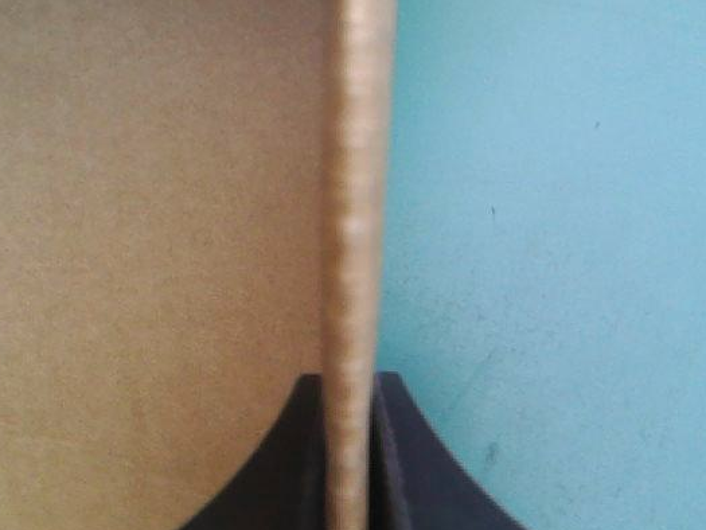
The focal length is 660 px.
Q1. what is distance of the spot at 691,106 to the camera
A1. 42.4 centimeters

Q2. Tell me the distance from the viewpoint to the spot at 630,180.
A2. 41.5 centimeters

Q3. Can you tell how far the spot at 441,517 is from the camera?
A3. 7.6 centimeters

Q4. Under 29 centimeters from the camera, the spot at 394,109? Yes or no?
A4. no

